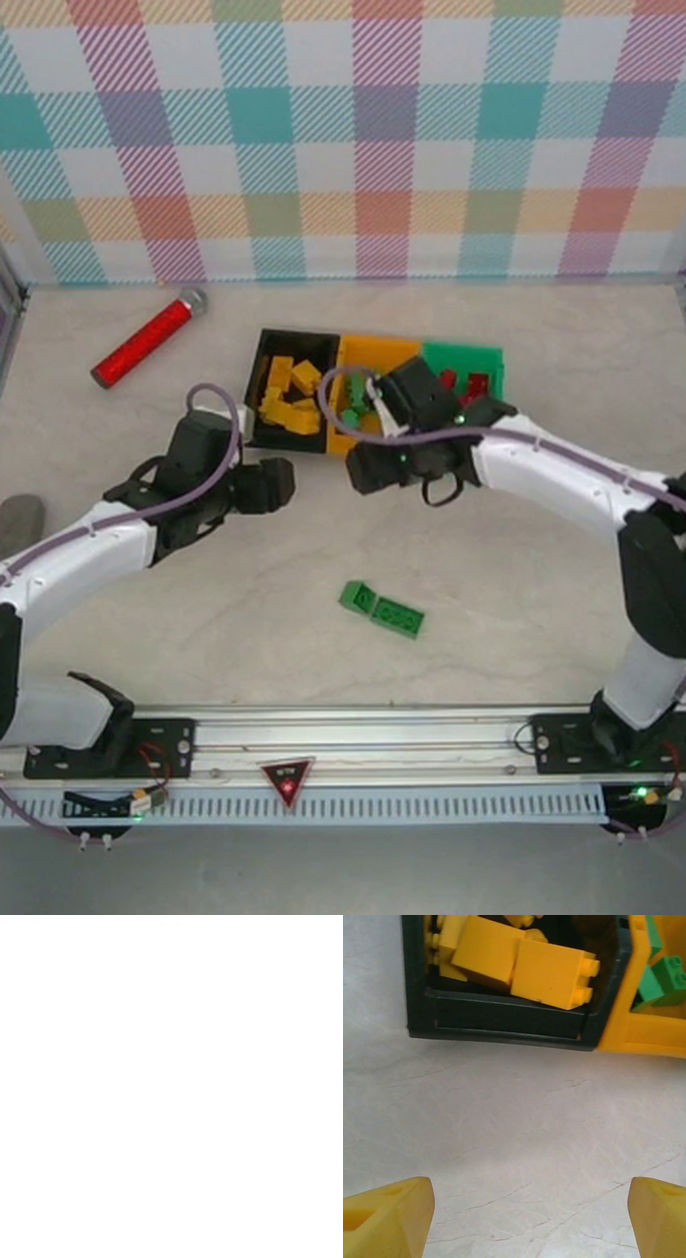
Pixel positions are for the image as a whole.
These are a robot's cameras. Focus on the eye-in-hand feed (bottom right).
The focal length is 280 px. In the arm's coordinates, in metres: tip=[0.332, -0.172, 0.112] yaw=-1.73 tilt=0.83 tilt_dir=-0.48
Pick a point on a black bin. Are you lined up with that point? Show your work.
Black bin: pixel (505, 1022)
Going straight down, the gripper lands at: (483, 1187)
Offset right in the image ≈ 0.002 m
Offset up in the image ≈ 0.094 m
Image right, in the arm's axes = (cos(yaw), sin(yaw)) = (cos(-1.73), sin(-1.73)) = (-0.159, -0.987)
Image up, in the arm's axes = (-sin(yaw), cos(yaw)) = (0.987, -0.159)
Move = offset right × image right + offset up × image up = 0.002 × (-0.159, -0.987) + 0.094 × (0.987, -0.159) = (0.092, -0.017) m
New position = tip + move = (0.332, -0.172) + (0.092, -0.017) = (0.424, -0.189) m
Length of the move = √(0.092² + (-0.017)²) = 0.094 m
Lined up (within 0.02 m)? 0.094 ≥ 0.02, so no
